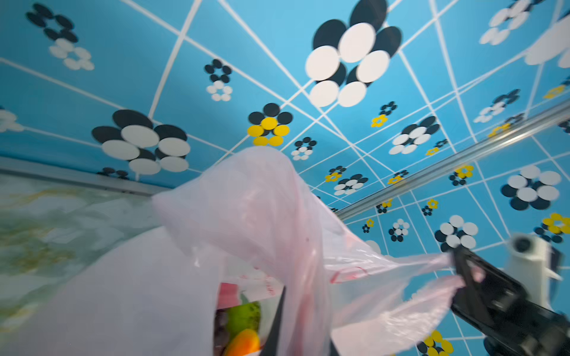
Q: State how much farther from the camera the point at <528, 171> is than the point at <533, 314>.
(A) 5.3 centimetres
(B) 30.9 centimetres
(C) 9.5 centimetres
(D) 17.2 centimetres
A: B
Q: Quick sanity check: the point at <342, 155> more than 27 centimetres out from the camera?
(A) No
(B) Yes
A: B
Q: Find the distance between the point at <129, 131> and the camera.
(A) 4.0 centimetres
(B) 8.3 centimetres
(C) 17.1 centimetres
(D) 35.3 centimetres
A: D
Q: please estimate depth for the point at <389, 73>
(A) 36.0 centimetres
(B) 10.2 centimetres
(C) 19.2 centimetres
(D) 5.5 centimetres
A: A
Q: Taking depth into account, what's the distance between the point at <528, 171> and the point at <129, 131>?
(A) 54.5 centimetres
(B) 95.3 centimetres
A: B
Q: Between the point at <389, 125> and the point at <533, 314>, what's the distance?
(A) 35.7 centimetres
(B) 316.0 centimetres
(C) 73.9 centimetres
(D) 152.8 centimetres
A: A
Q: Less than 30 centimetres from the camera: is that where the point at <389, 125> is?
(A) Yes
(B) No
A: B
